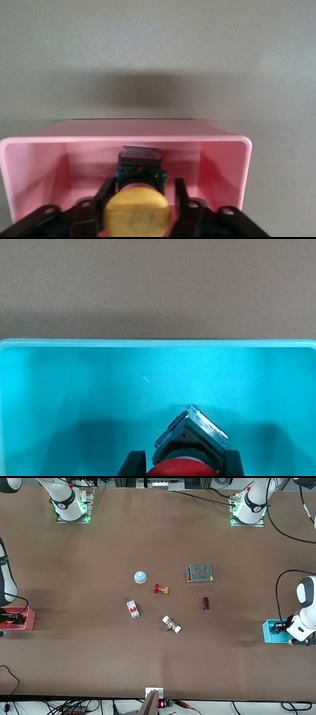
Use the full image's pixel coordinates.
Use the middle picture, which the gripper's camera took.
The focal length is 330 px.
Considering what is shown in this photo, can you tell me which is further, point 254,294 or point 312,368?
point 254,294

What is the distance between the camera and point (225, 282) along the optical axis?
199 millimetres

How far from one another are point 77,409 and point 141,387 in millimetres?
43

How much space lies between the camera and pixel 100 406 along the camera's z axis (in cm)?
22.3

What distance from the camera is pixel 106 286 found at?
21.2cm

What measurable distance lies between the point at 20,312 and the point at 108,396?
7.7 centimetres

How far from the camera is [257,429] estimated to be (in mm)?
209

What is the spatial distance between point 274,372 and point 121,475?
0.112 metres

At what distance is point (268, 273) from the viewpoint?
7.66 inches

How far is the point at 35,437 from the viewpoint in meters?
0.178

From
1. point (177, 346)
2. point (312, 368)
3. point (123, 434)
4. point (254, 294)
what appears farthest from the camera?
point (123, 434)

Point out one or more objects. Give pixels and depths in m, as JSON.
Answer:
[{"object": "cyan bin", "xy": [32, 419], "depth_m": 0.175}]

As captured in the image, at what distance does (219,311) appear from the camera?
20.2 cm

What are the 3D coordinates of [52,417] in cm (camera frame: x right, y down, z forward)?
(-5.7, 3.3, 19.4)

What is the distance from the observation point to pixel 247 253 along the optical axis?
195 millimetres

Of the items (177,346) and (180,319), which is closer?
(177,346)

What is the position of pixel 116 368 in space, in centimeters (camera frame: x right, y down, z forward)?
(-2.6, 0.7, 21.8)

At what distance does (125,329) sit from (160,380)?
40mm
